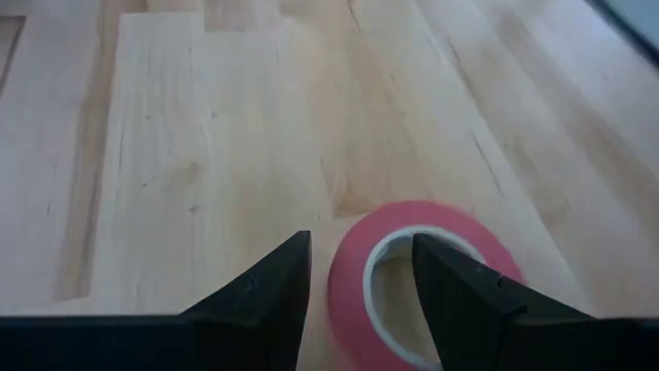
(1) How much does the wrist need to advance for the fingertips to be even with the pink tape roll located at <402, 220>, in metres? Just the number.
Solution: 0.007
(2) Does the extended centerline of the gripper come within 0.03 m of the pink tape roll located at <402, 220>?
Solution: yes
